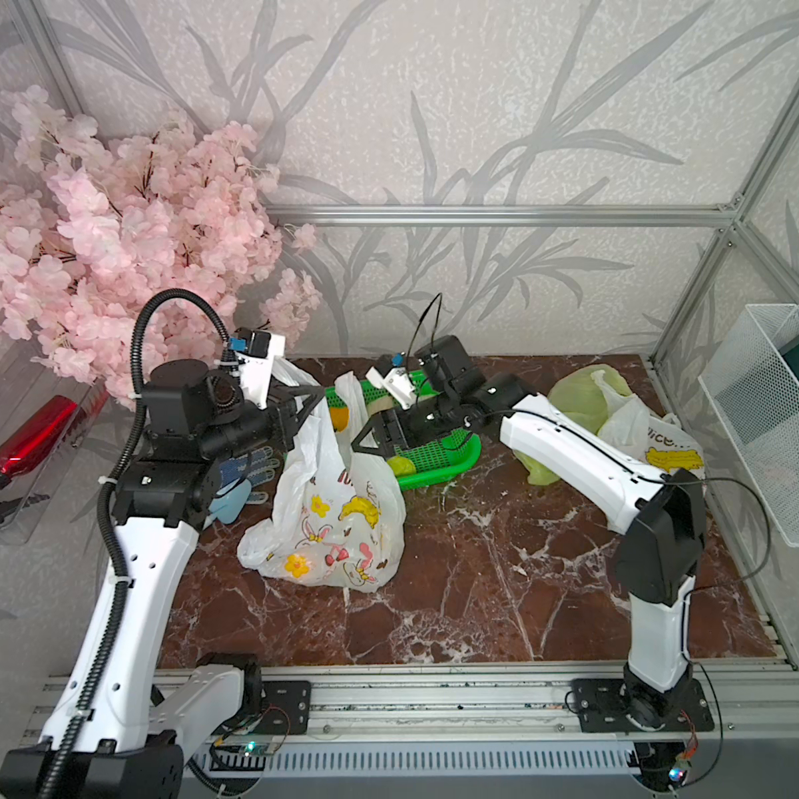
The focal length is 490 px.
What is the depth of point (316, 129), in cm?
86.4
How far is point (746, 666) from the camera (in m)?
0.813
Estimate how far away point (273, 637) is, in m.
0.821
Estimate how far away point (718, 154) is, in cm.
89.4
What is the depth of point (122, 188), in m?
0.719
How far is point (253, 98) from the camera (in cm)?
82.6
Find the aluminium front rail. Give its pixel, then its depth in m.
(755, 706), 0.764 m
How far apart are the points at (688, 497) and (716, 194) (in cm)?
74.8
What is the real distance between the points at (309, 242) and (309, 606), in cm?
62.7
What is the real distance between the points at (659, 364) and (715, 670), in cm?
71.8
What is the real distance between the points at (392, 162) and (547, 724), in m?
0.973
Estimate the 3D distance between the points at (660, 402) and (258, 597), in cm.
97.5
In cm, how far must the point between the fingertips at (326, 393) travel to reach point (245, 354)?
13.5
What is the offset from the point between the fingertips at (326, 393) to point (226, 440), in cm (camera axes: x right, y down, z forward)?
-9.6, 5.4, -11.1
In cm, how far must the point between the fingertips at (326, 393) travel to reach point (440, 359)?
16.1
